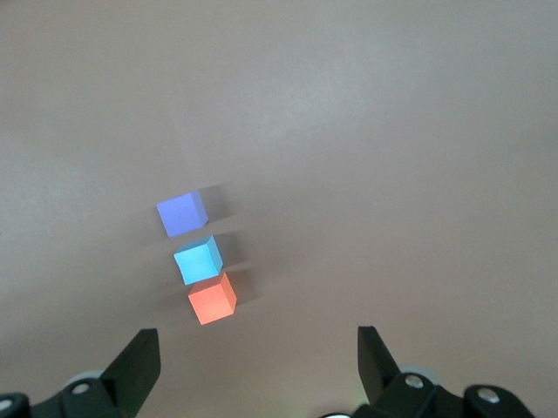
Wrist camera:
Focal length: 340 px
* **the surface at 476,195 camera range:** 0.625 m
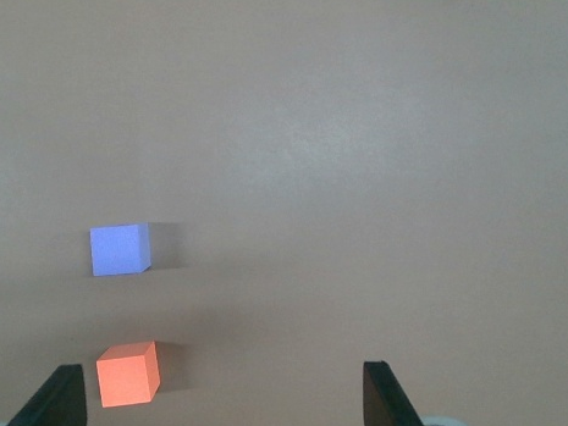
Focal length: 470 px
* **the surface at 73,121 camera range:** 0.620 m
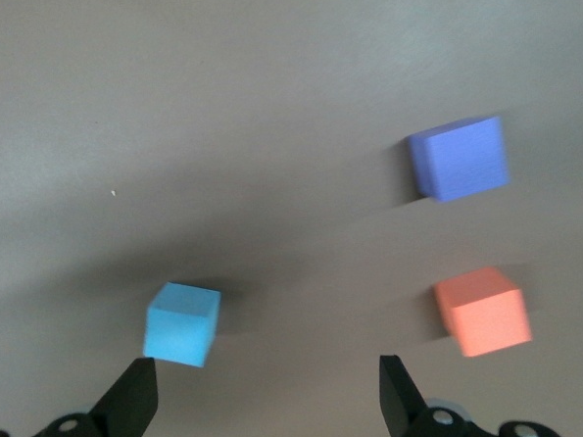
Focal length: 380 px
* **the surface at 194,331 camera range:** 0.372 m
